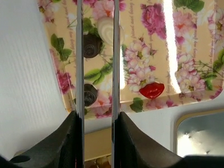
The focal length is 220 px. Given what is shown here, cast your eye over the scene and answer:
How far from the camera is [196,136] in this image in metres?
0.342

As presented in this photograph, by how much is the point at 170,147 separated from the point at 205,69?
13.5 centimetres

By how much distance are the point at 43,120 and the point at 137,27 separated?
0.592ft

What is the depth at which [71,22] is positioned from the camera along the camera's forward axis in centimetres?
25.8

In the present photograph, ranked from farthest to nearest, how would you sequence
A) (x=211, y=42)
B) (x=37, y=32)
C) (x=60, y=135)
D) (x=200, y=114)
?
(x=200, y=114) > (x=211, y=42) > (x=37, y=32) > (x=60, y=135)

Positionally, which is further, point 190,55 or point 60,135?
point 190,55

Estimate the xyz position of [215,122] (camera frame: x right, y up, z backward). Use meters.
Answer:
(0.156, -0.059, -0.334)

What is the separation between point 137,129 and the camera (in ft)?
0.356

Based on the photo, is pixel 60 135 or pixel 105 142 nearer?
pixel 60 135

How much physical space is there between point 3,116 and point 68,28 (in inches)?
6.18

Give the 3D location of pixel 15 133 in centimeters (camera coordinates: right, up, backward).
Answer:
(-14.2, -7.3, -31.5)

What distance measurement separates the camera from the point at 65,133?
0.100 metres

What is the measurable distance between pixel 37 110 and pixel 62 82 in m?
0.063

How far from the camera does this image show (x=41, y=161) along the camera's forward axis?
0.065 metres

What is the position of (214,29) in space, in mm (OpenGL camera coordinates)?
(126, 67, -276)

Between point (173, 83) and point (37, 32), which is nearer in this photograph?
point (37, 32)

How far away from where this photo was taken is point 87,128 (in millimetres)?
320

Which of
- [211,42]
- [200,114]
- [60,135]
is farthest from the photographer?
[200,114]

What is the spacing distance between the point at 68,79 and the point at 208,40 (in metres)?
0.185

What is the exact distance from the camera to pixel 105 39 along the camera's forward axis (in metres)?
0.257

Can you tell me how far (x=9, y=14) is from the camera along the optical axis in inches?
9.81

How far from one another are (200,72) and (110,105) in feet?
0.422

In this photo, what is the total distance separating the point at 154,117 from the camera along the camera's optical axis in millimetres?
323
